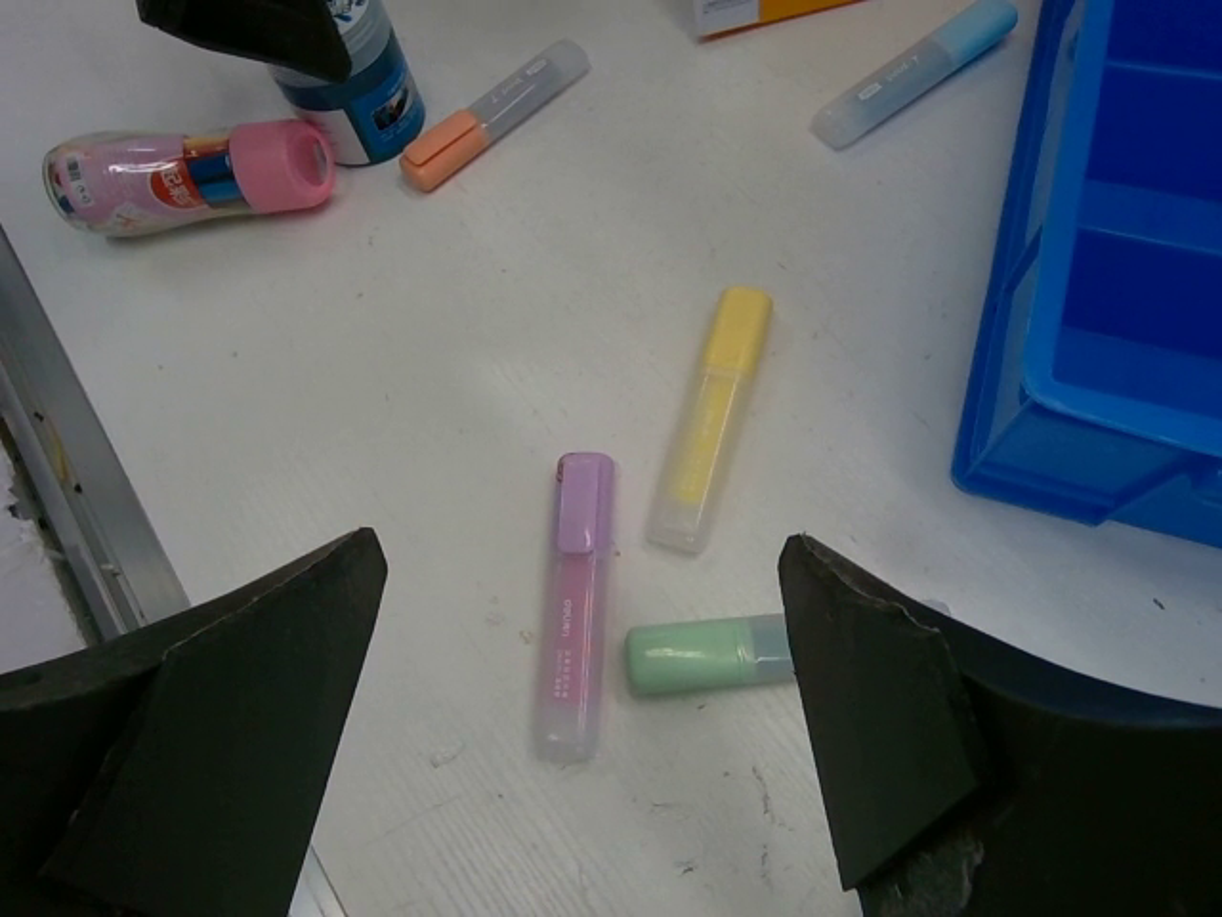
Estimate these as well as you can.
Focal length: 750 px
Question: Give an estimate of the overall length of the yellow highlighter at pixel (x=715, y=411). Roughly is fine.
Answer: The object referred to as the yellow highlighter at pixel (x=715, y=411) is roughly 12 cm long.

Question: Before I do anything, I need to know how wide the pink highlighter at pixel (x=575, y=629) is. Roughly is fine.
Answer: The pink highlighter at pixel (x=575, y=629) measures 2 cm across.

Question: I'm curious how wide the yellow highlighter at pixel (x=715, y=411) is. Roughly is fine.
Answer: The physical width of the yellow highlighter at pixel (x=715, y=411) comes out to 2 cm.

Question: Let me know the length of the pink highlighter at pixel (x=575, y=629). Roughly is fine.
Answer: At its longest, the pink highlighter at pixel (x=575, y=629) measures roughly 12 cm.

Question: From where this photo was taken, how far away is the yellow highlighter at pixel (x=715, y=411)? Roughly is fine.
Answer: In this image, the depth of the yellow highlighter at pixel (x=715, y=411) is roughly 30 cm.

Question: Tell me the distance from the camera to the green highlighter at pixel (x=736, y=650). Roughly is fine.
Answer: From the lens, the green highlighter at pixel (x=736, y=650) is about 27 cm away.

